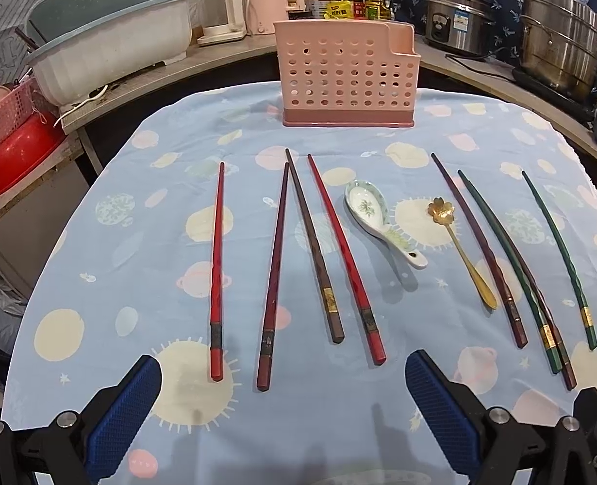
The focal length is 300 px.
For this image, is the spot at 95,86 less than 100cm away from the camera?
Yes.
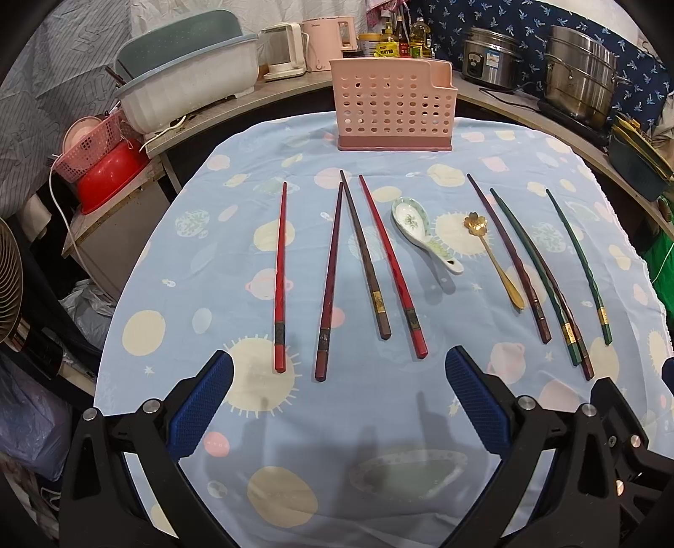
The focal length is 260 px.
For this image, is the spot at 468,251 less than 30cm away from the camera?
Yes.
